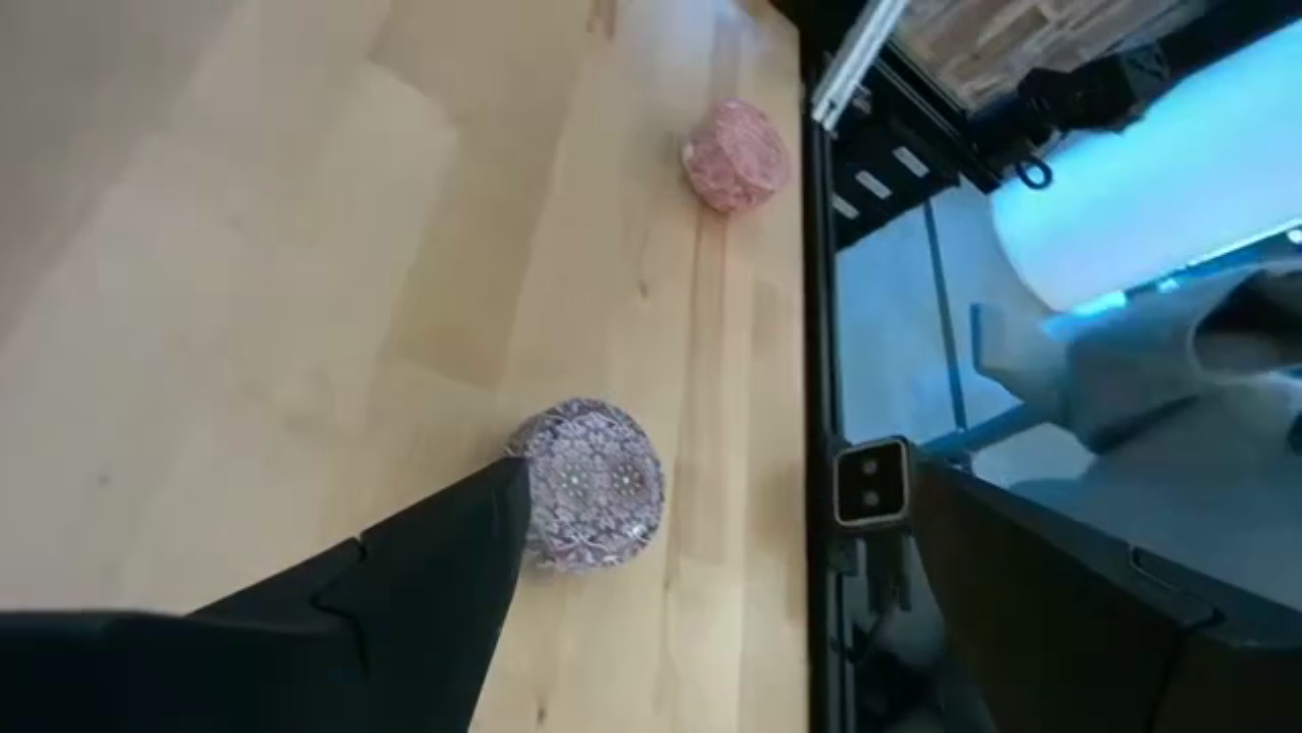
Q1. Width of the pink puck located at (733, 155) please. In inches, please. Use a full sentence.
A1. For the pink puck located at (733, 155), the width is 2.5 inches.

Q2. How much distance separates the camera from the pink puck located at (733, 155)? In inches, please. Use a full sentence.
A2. The range from the camera to the pink puck located at (733, 155) is 14.8 inches.

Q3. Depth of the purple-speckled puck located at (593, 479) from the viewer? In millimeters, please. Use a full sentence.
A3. The purple-speckled puck located at (593, 479) is at a depth of 241 millimeters.

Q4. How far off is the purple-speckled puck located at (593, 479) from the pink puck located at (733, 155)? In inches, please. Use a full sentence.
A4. The 3D distance between the pink puck located at (733, 155) and the purple-speckled puck located at (593, 479) comes to 8.8 inches.

